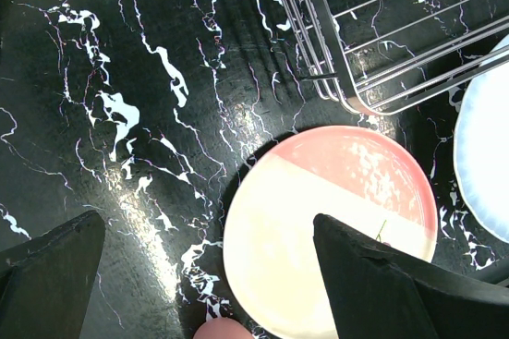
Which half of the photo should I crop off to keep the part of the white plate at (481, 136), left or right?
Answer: left
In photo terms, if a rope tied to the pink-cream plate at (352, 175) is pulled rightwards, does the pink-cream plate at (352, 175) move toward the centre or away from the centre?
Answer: away from the centre
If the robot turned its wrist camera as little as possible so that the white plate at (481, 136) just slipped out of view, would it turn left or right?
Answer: left
